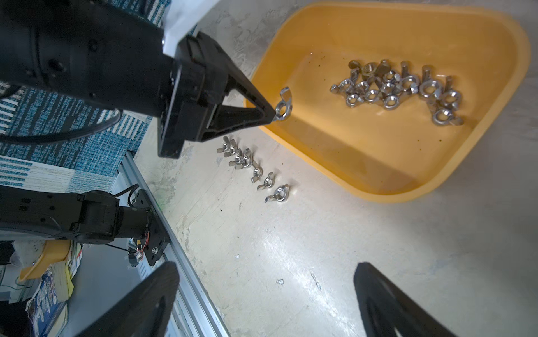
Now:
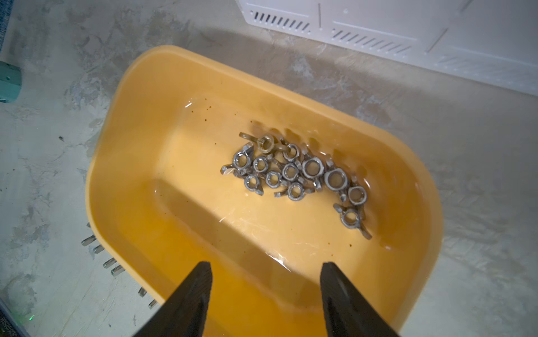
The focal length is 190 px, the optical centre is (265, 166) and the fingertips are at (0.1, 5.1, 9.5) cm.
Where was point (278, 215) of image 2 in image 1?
[373, 122]
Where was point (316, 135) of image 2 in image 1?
[412, 55]
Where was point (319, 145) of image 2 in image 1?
[413, 65]
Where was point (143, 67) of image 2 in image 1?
[293, 21]
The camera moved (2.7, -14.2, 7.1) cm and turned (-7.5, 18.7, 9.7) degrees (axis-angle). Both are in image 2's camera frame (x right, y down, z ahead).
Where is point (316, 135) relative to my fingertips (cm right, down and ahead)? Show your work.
In image 1: (412, 55)
Lens distortion: small, but non-square pixels can throw off triangulation
Estimated depth: about 16.2 cm
Right of the camera: about 4.3 cm
Down from the camera: about -2.5 cm
From the fingertips = (right, down, depth) - fingertips = (4.3, -2.5, 16.2) - (0.1, 5.1, 9.5) = (4.2, -7.6, 6.7) cm
Between the fingers? no
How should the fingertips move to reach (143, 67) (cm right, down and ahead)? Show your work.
In image 1: (293, 21)
Lens distortion: small, but non-square pixels can throw off triangulation
Estimated depth: about 16.1 cm
Right of the camera: about -10.3 cm
Down from the camera: about -7.9 cm
From the fingertips = (right, down, depth) - fingertips = (-10.3, -7.9, 16.1) - (0.1, 5.1, 9.5) = (-10.4, -13.0, 6.6) cm
Between the fingers? no
